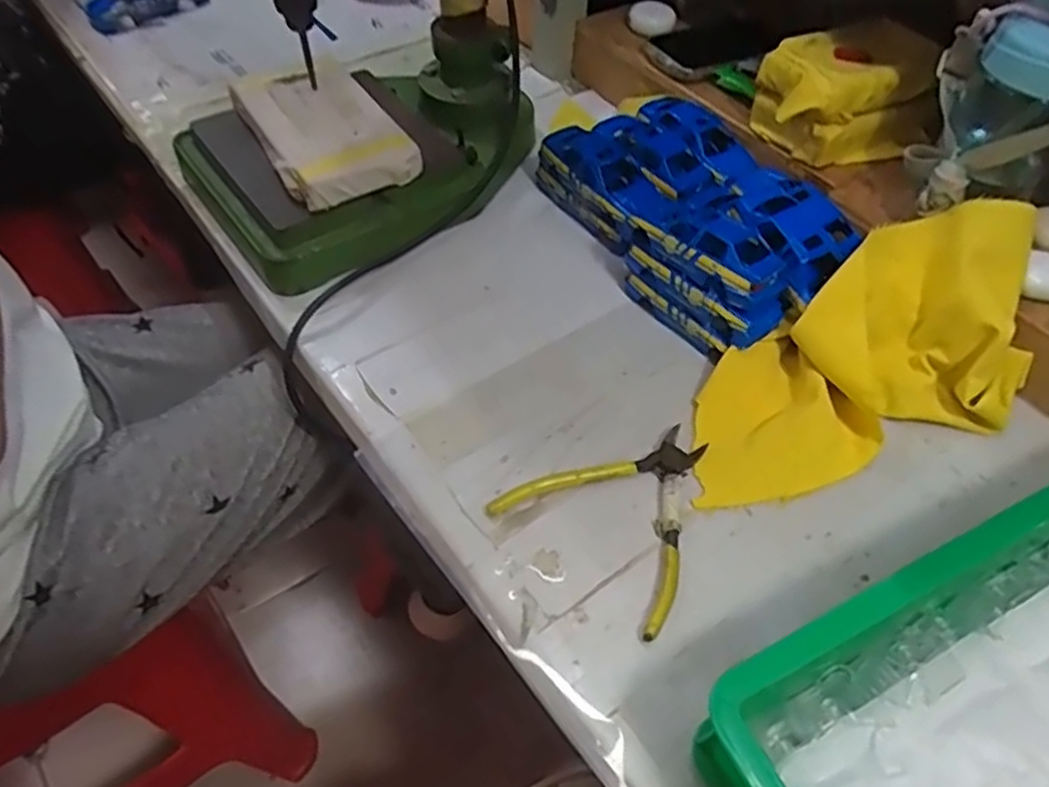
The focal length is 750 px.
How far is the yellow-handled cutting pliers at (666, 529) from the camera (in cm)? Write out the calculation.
Edges: (489, 502), (657, 638)
Real size parallel to the image plane ≈ 14.2 cm
Size in pixels = √((657 − 489)² + (638 − 502)²) = 216 px
Distance = focal length × real size / size in pixels = 750 × 14.2 / 216 = 49.3 cm
